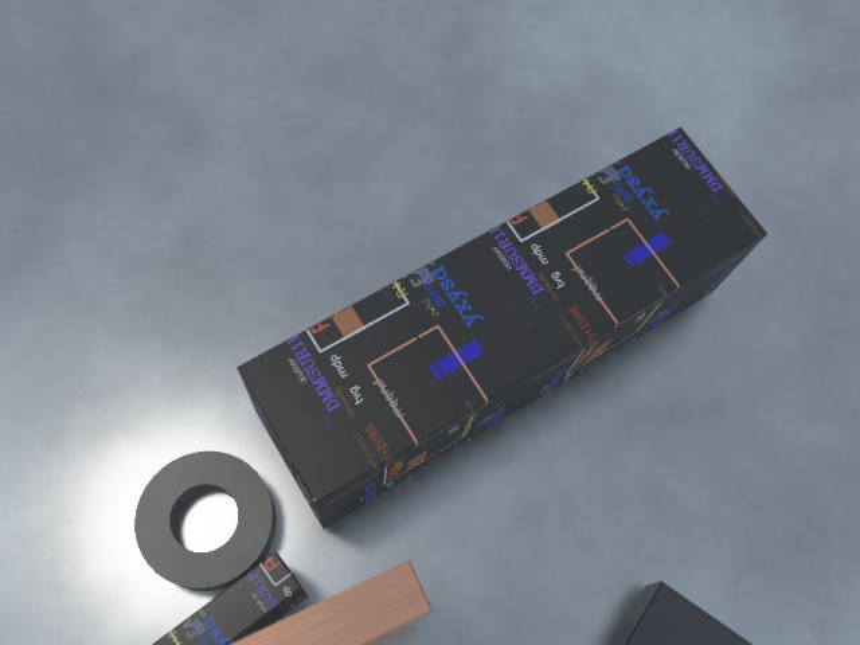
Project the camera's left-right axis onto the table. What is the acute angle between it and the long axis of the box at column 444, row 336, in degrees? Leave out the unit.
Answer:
32
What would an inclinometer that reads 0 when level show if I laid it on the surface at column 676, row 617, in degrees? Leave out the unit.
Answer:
0
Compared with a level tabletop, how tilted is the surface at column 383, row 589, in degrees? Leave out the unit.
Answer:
0
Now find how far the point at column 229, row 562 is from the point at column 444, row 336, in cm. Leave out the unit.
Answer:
15
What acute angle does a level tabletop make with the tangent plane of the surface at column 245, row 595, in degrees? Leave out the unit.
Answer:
0
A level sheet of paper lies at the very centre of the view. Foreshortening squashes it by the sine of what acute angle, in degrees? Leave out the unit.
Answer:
69
